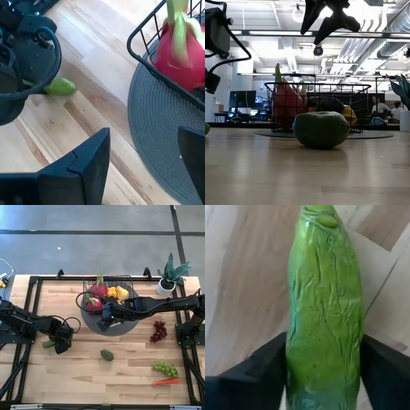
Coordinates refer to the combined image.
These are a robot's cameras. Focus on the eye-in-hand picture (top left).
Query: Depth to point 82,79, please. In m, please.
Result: 0.386 m.
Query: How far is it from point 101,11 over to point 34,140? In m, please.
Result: Roughly 0.314 m in a straight line.
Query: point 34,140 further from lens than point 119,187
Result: Yes
